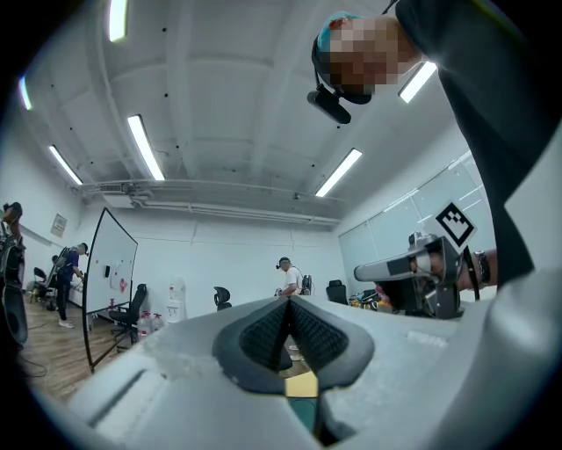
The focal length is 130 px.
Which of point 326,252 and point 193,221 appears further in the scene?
point 326,252

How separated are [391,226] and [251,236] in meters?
2.82

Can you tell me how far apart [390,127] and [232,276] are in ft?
13.82

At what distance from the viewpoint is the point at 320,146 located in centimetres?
229.6

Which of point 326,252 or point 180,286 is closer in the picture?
point 180,286

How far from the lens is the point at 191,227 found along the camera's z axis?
8.501 feet

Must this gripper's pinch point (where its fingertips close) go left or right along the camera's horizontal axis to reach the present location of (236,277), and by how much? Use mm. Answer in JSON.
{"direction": "left", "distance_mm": 924}

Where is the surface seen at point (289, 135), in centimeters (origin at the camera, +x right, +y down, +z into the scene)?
(12.0, -163.8, 209.4)

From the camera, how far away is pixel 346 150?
224.5 centimetres

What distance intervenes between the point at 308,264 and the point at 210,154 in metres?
3.22

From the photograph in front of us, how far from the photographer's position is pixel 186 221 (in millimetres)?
2598

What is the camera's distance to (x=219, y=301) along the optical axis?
102.1 cm

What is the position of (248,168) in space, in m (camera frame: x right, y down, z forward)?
(-0.755, -1.295, 2.715)

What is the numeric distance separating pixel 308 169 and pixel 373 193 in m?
1.50

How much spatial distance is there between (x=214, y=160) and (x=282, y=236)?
89.34 inches

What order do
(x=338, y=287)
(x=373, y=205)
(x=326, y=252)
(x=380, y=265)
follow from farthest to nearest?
(x=326, y=252)
(x=338, y=287)
(x=373, y=205)
(x=380, y=265)

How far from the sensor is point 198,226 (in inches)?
104.47

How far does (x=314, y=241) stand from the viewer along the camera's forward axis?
3386 mm

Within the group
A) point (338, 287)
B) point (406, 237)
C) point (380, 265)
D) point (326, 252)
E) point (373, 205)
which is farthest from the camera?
point (326, 252)

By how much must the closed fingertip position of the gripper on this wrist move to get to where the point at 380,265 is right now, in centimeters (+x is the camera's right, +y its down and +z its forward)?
(11.9, -0.4, 3.6)

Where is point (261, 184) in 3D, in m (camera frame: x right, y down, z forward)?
(-0.531, -1.078, 3.187)

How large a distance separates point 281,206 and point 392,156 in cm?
268.6

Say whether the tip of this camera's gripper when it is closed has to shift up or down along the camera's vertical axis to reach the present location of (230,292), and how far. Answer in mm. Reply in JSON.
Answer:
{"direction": "down", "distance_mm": 1207}

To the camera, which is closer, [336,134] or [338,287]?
[336,134]

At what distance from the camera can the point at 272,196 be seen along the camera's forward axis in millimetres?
3308

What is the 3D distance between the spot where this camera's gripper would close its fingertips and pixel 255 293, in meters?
2.73

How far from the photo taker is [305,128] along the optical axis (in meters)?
1.97
